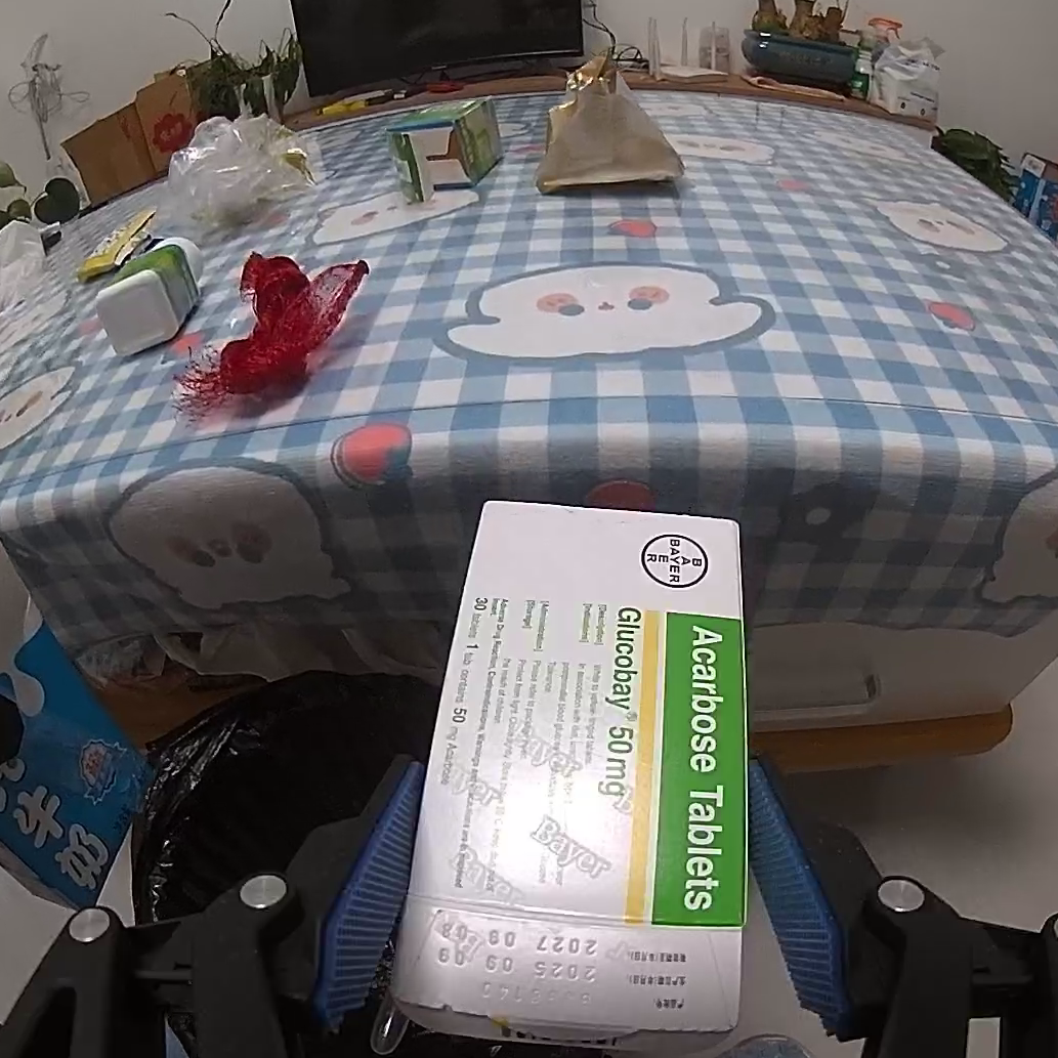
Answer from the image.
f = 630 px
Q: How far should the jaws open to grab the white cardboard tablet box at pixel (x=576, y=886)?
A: 5.8 cm
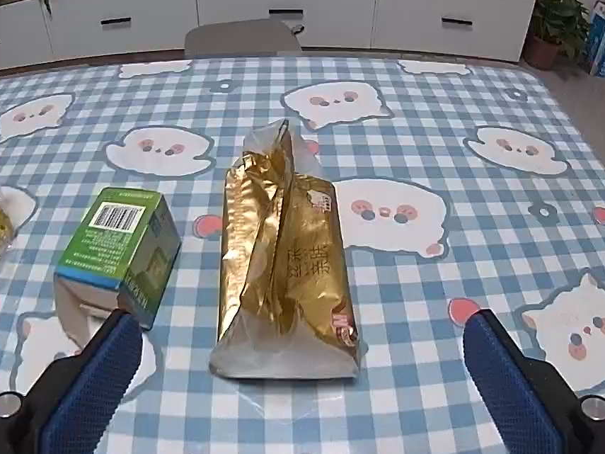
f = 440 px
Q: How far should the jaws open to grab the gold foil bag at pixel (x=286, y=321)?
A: 7.9 cm
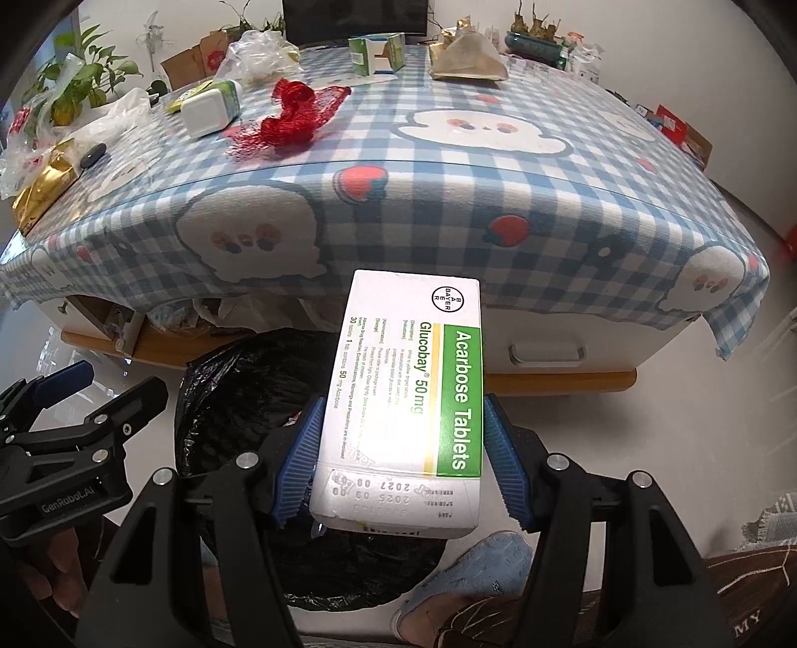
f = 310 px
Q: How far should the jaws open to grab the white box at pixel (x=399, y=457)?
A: 5.9 cm
